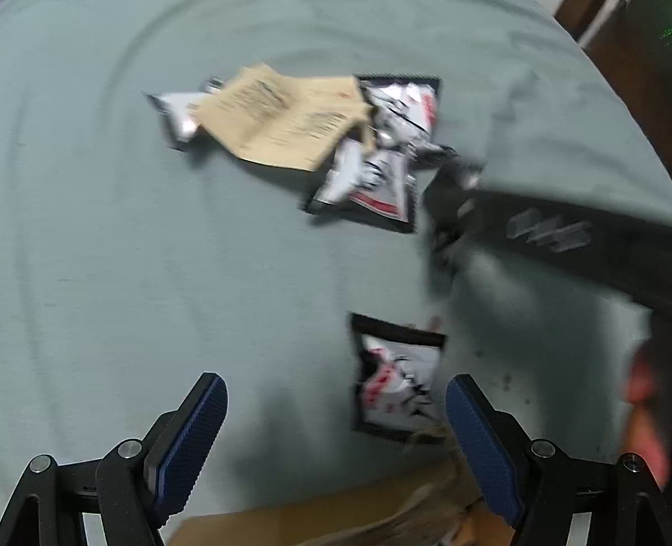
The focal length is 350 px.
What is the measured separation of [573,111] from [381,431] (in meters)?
0.357

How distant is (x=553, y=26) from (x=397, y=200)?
46.1 cm

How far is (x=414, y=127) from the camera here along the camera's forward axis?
20.5cm

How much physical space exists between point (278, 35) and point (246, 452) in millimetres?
312

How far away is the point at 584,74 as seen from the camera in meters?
0.307

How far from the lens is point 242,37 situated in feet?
0.796

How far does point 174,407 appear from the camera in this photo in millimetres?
156

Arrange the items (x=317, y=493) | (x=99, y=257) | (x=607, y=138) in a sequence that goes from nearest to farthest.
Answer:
(x=317, y=493) → (x=99, y=257) → (x=607, y=138)

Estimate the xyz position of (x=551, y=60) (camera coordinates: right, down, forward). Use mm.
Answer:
(257, -258, 297)

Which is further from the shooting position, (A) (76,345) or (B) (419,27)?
(B) (419,27)

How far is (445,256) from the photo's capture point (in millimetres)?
198

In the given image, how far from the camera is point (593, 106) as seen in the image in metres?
0.285

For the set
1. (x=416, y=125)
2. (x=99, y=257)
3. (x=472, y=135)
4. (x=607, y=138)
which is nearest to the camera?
(x=99, y=257)

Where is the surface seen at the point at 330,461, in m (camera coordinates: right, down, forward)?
(-0.003, 0.096, 0.158)

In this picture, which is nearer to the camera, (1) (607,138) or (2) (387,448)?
(2) (387,448)

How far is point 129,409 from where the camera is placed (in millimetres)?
152

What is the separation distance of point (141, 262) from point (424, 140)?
18.7 cm

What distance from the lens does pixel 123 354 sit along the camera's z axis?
16.0 centimetres

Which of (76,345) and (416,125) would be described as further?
(416,125)

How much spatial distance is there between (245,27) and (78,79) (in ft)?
0.538

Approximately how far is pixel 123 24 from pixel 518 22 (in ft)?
1.543

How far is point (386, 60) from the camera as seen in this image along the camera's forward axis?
0.248 meters

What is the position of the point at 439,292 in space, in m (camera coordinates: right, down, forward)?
(0.060, 0.011, 0.193)
